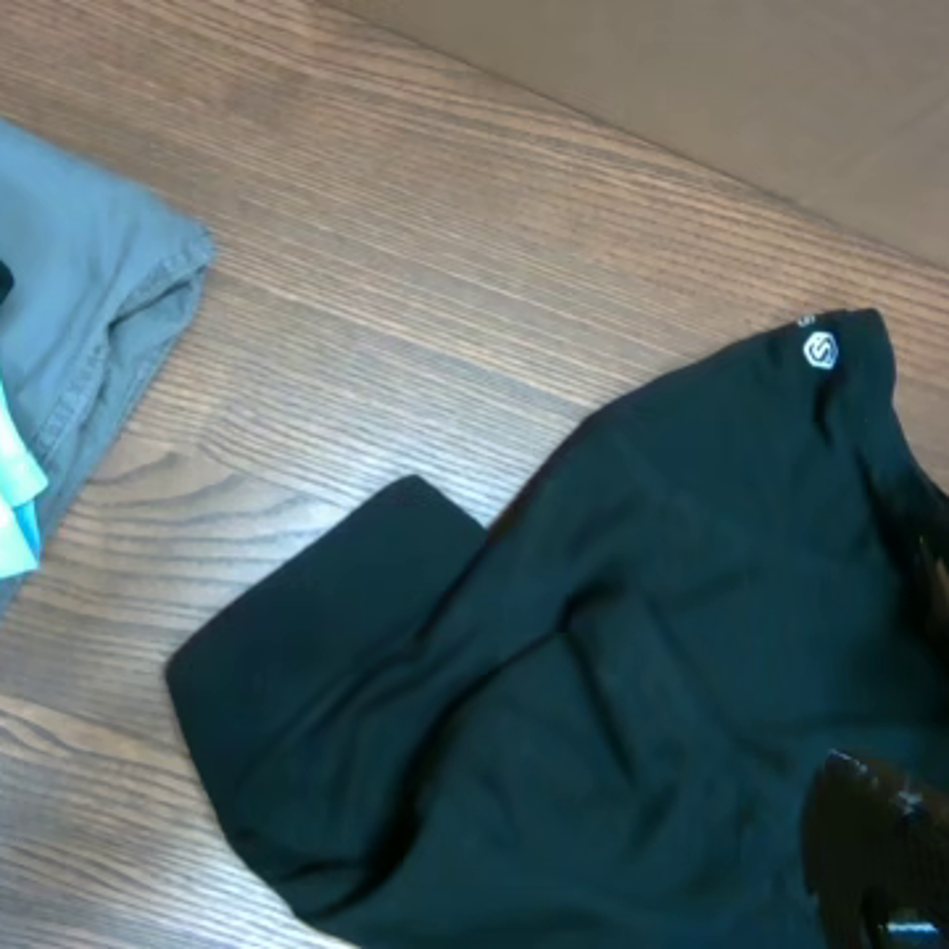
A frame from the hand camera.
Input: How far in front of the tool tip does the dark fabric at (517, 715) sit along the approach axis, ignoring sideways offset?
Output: About 0.229m
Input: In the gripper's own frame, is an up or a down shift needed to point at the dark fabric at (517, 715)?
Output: Down
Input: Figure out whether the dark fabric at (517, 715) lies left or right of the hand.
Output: Right
